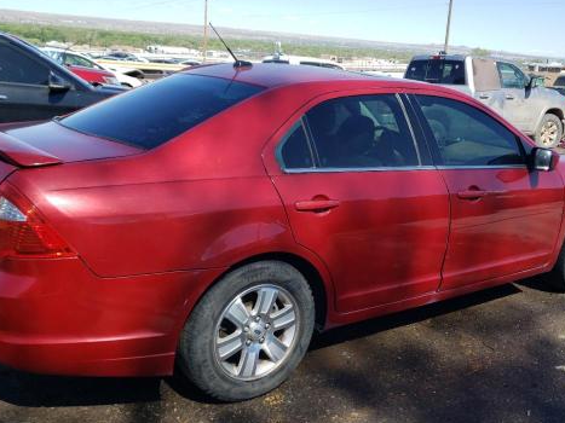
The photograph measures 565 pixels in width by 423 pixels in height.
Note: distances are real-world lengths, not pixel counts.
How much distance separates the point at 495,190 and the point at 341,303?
133 centimetres

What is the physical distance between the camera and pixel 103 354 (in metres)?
2.71

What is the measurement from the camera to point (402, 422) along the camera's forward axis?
119 inches

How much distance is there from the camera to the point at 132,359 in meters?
2.77

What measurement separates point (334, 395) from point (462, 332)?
1.26 meters

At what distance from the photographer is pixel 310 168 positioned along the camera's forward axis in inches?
126

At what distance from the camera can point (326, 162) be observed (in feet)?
10.7

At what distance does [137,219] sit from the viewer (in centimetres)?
265

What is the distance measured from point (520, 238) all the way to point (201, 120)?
2.40m

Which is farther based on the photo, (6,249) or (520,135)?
(520,135)

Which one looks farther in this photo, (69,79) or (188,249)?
(69,79)

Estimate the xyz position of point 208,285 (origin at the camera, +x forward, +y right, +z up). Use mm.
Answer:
(2837, -331, -335)

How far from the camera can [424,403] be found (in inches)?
126

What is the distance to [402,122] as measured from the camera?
12.2 feet

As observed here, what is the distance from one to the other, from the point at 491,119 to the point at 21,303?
3114 mm

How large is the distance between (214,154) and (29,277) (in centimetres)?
95

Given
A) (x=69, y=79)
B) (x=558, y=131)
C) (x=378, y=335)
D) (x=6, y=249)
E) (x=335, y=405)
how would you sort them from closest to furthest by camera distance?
(x=6, y=249) < (x=335, y=405) < (x=378, y=335) < (x=69, y=79) < (x=558, y=131)

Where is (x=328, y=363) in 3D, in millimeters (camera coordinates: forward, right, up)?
(3595, 265, -875)

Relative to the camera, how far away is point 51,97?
7.18 meters

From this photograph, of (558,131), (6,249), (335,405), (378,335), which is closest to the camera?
(6,249)

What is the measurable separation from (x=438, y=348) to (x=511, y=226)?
96 centimetres

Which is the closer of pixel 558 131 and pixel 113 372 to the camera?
pixel 113 372

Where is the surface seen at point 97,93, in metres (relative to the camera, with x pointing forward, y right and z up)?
(7.45, -2.14, 1.36)
